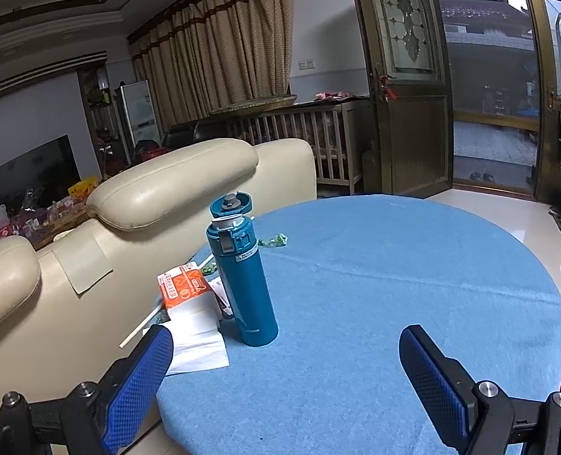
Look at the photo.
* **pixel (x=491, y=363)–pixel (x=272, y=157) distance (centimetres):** 86.3
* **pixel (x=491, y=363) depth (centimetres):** 31.4
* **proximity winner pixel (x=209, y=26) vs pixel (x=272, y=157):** pixel (x=272, y=157)
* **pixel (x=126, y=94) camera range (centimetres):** 335.0
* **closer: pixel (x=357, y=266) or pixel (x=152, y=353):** pixel (x=152, y=353)
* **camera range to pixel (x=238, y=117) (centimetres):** 257.0
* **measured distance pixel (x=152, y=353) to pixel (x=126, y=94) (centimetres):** 428.8
